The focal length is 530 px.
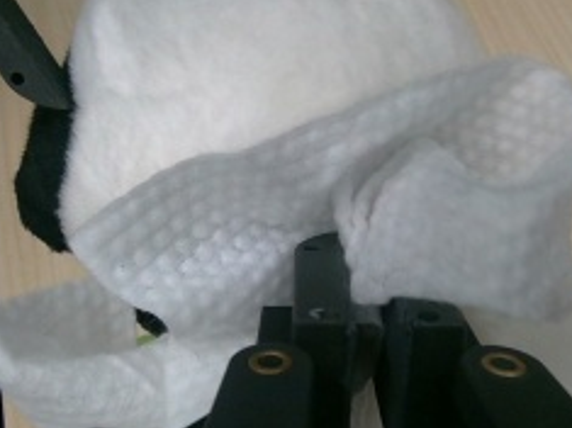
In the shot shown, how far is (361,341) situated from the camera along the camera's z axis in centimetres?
9.0

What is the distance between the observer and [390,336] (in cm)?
8.5

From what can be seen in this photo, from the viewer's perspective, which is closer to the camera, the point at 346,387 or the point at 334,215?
the point at 346,387

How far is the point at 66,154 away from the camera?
140 millimetres

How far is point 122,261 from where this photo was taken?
0.100 meters

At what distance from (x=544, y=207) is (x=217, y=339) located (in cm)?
7.0

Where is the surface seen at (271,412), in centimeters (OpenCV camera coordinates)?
(-0.2, 2.3, 6.1)

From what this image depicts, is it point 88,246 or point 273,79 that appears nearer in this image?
point 88,246

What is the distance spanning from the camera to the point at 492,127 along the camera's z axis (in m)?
0.102

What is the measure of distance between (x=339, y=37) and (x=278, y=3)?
0.055 feet

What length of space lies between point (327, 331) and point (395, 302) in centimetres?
1.6

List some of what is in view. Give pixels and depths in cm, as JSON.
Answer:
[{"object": "white embossed wet wipe", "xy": [322, 207], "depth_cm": 10.4}]

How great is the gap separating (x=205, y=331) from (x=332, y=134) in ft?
0.160

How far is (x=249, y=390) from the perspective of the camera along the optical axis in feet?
0.214

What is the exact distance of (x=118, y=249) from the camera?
3.86 inches

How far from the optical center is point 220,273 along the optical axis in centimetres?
10.5

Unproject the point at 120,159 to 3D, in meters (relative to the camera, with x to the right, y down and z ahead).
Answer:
(-0.040, -0.013, 0.130)

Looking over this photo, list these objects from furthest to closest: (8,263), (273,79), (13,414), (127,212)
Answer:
(8,263), (13,414), (273,79), (127,212)
